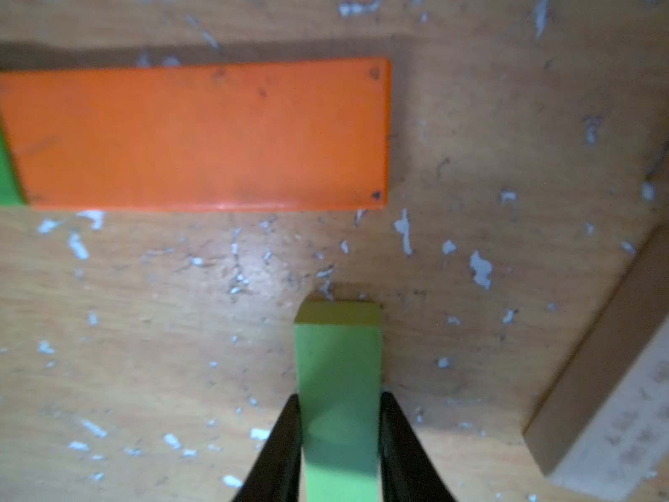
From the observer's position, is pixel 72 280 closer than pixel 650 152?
No

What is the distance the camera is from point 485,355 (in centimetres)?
8.9

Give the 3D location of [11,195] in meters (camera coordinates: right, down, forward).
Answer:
(-0.080, -0.013, 0.069)

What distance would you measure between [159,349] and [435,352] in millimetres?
94

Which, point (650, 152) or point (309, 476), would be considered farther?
point (309, 476)

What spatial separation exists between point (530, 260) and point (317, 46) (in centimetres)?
7.8

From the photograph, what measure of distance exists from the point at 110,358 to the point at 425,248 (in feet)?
0.38

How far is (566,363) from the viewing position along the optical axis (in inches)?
3.48

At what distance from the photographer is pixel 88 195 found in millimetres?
69

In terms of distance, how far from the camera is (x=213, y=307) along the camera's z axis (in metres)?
0.09

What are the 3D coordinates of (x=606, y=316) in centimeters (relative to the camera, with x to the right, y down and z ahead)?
(7.8, 1.7, 8.0)

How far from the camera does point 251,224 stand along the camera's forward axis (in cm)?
8.2

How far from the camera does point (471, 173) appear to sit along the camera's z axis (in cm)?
7.3

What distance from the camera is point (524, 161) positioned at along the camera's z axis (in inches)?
2.81

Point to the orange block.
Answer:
[197,135]

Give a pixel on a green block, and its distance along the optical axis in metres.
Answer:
(338, 369), 0.080 metres

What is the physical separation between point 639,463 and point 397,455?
2.91 inches

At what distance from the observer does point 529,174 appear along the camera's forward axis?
72mm
